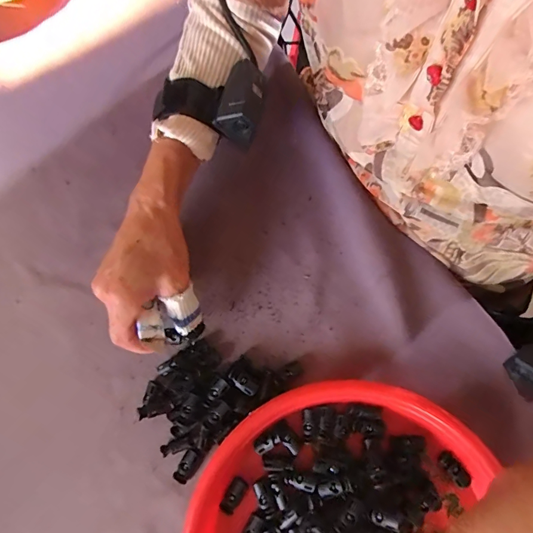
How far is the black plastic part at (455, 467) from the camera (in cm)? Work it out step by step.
Edges: (440, 453), (467, 487)
Actual span ≈ 3.6 cm
Apparent span = sqrt((467 - 440)^2 + (487 - 453)^2) = 43 px
Focal length ≈ 380 px
Distance = focal length * actual span / apparent span = 380 * 3.6 / 43 = 31.8 cm
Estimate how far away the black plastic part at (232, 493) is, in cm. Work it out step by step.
Edges: (243, 478), (224, 513)
Actual span ≈ 3.2 cm
Apparent span = sqrt((243 - 224)^2 + (513 - 478)^2) = 40 px
Distance = focal length * actual span / apparent span = 380 * 3.2 / 40 = 30.4 cm
